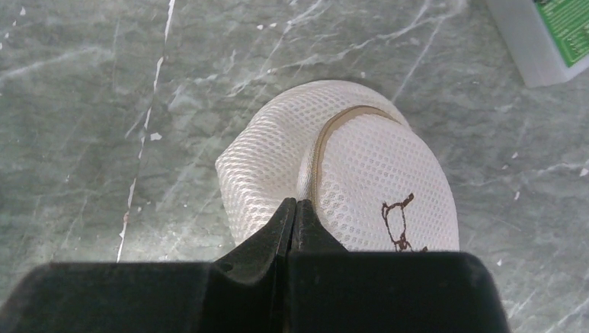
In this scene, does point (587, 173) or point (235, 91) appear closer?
point (235, 91)

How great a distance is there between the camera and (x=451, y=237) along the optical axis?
23.3cm

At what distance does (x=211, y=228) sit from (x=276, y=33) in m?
0.169

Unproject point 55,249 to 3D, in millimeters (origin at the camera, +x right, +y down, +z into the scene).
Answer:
(-191, 66, 271)

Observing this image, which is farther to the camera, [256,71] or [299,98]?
[256,71]

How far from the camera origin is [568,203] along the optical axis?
308 millimetres

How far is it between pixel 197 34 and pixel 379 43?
0.149 meters

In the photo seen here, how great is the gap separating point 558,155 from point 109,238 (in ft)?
1.343

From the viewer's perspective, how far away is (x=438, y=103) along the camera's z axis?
0.938 feet

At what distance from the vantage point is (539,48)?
0.834ft

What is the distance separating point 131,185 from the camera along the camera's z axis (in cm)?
27.1

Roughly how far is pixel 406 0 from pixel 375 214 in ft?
0.618

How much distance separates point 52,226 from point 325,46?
10.35 inches

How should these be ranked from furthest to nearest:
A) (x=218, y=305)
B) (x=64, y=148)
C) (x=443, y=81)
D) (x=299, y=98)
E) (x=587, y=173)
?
(x=587, y=173)
(x=443, y=81)
(x=64, y=148)
(x=299, y=98)
(x=218, y=305)

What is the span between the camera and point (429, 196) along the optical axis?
23.2 centimetres

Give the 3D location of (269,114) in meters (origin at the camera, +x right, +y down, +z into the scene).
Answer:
(-0.017, -0.036, 0.229)

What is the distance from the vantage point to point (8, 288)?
272 mm

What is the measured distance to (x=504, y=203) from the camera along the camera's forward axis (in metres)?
0.302

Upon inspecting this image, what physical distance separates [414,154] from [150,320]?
231 mm

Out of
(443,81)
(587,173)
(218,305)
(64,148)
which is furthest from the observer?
(587,173)

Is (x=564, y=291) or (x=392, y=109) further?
(x=564, y=291)

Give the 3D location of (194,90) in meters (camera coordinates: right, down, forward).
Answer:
(-0.079, -0.061, 0.267)

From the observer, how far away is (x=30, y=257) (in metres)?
0.271
